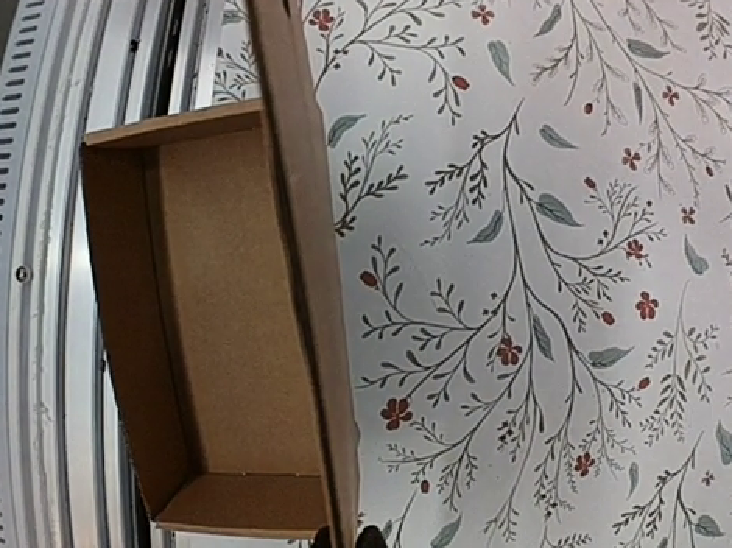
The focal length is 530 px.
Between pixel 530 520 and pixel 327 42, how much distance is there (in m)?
0.321

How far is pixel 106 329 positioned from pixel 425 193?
7.40 inches

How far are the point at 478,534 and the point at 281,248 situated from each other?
20.9 cm

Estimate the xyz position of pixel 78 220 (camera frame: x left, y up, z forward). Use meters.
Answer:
(0.182, 0.034, 0.303)

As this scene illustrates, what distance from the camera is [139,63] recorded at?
0.310 metres

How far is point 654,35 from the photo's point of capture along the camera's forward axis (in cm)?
31.3

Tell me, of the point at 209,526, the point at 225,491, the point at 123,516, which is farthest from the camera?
the point at 123,516

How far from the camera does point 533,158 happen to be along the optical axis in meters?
0.306

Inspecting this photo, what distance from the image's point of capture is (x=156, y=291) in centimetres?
24.0

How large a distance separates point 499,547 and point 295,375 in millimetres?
173

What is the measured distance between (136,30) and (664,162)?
0.363m

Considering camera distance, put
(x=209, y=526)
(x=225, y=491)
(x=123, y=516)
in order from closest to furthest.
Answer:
(x=209, y=526), (x=225, y=491), (x=123, y=516)

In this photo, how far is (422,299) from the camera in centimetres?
30.1

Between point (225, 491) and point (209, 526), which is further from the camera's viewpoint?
point (225, 491)

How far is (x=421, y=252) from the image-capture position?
30.2 centimetres

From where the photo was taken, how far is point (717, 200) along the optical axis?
0.306 metres

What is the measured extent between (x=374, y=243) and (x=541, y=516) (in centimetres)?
19.6

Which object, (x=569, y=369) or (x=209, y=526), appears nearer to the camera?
(x=209, y=526)

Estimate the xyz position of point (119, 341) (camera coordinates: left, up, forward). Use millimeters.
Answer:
(109, -30, 216)

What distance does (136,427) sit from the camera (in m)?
0.222

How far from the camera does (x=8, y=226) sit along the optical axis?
0.300 m

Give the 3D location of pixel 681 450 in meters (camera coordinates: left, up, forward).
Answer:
(-0.209, -0.116, 0.296)
